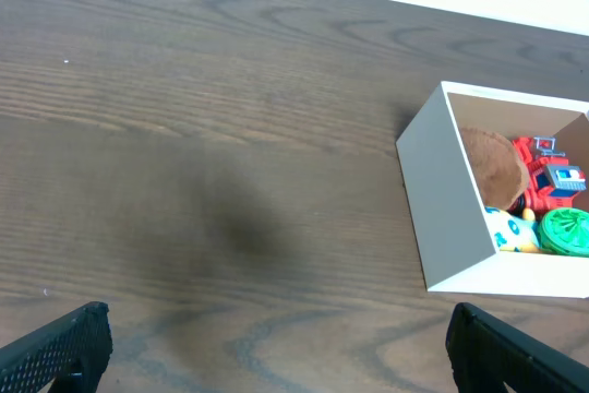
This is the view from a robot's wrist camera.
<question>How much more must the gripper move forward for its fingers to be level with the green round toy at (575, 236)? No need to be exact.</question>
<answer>8 in more.</answer>
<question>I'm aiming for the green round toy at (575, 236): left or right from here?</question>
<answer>Right, that's it.</answer>
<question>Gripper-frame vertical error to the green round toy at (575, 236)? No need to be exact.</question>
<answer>The gripper should go 4 in down.</answer>
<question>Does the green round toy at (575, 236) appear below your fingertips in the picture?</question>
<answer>No.</answer>
